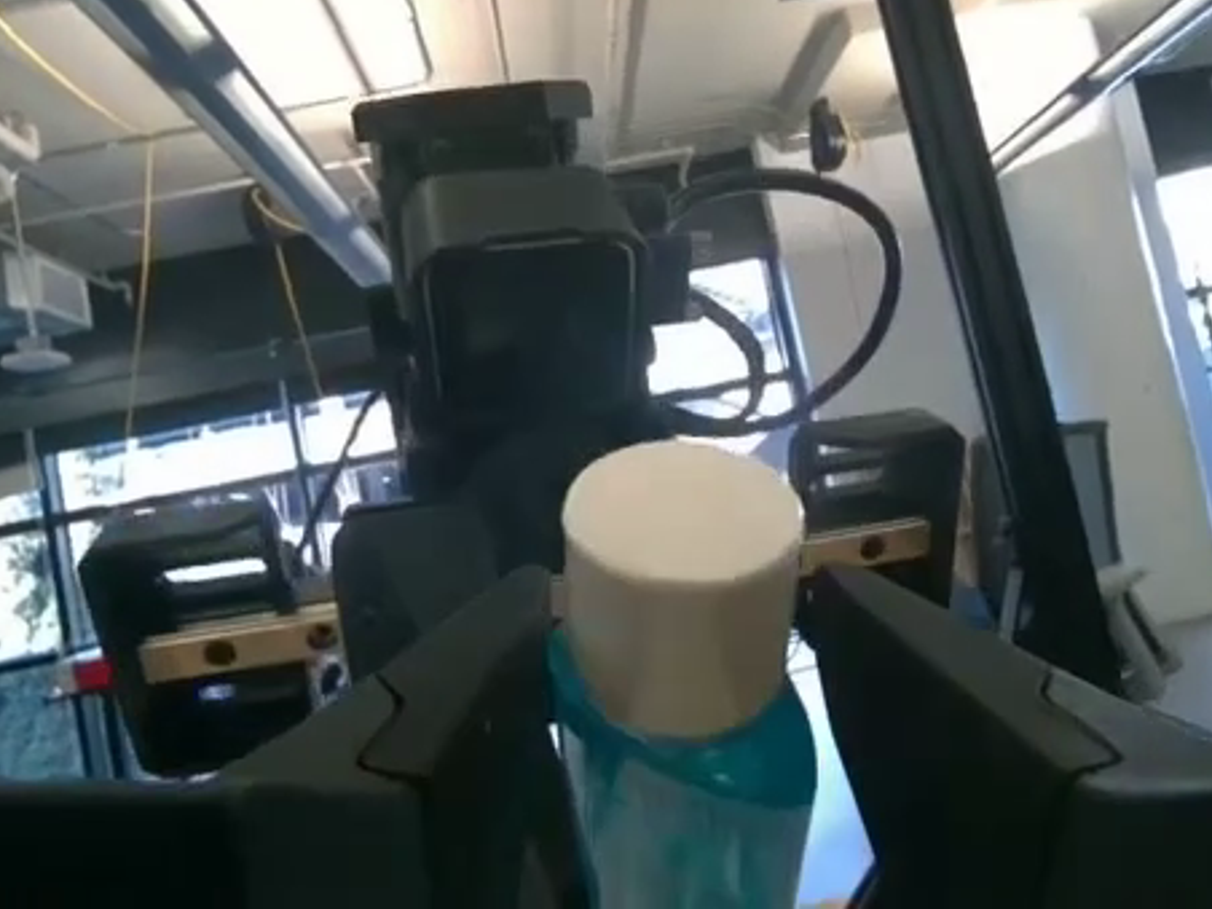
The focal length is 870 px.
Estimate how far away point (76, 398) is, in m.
4.612
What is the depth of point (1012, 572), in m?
0.551
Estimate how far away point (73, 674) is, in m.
3.973
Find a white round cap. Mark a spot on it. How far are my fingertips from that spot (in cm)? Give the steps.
Where the fingertips would meet: pixel (692, 586), depth ≈ 11.0 cm
White round cap: pixel (679, 508), depth ≈ 8.3 cm
Forward = object depth - fingertip depth = 8.3 - 11.0 = -2.7 cm
Right of the fingertips ≈ -0.4 cm
Down from the fingertips ≈ -1.2 cm
Total distance = sqrt(forward^2 + right^2 + down^2) = sqrt((-2.7)^2 + (-0.4)^2 + (-1.2)^2) = 3.0 cm
